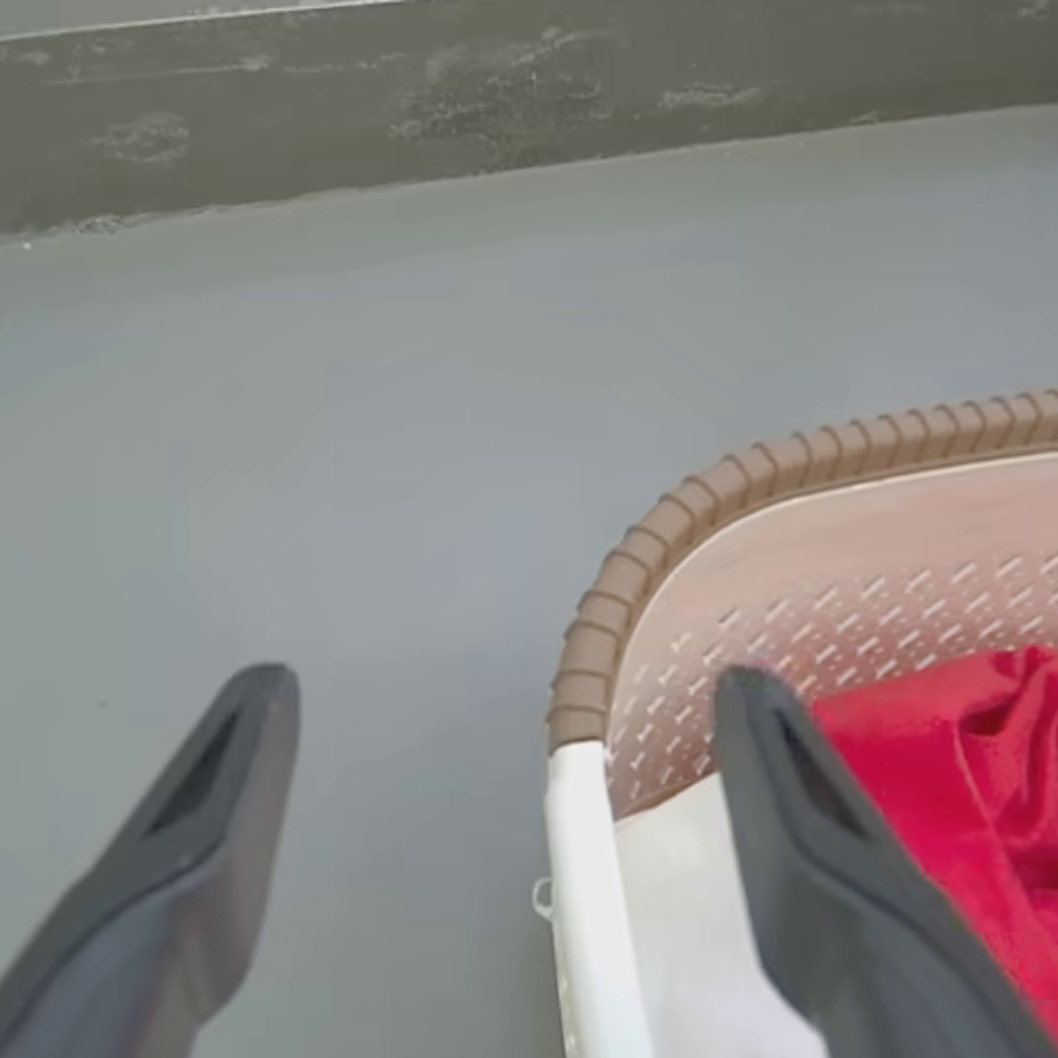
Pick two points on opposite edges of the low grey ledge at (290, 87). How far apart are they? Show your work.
True size ≈ 6.7 cm
Endpoints: (280, 10), (306, 193)
Size in pixels = √((306 − 280)² + (193 − 10)²) = 185 px
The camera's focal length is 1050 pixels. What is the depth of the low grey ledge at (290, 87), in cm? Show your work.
Depth = focal length × true size / size in pixels = 1050 × 6.7 / 185 = 38.0 cm
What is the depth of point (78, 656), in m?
0.317
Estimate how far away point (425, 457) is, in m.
0.359
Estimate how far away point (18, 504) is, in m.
0.336
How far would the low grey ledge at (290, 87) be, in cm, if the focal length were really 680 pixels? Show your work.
Depth = focal length × true size / size in pixels = 680 × 6.7 / 185 = 24.6 cm
